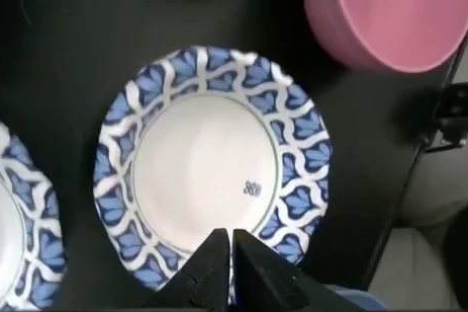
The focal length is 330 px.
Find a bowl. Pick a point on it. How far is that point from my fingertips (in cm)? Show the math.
Where the fingertips would meet: at (231, 243), depth: about 11.0 cm
Bowl: at (398, 35), depth: about 29.7 cm
Ahead = object depth - fingertip depth = 29.7 - 11.0 = 18.7 cm
Right of the fingertips: about 17.1 cm
Down from the fingertips: about -15.6 cm
Total distance = sqrt(ahead^2 + right^2 + down^2) = sqrt(18.7^2 + 17.1^2 + (-15.6)^2) = 29.8 cm
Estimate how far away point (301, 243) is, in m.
0.26
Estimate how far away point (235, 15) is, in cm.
26.9
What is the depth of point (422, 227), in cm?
64.3
